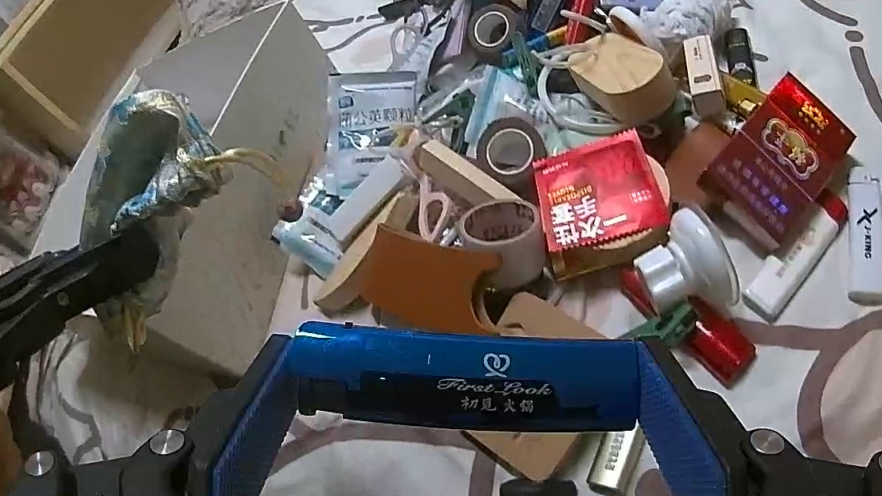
**will need to grip the red packet located at (597, 191), how wide is it**
5.9 cm

**Give me the direct distance from the box located at (779, 162) to the red packet located at (597, 191).**
9.4 cm

**Report the depth value at the box located at (779, 162).**
20.6 cm

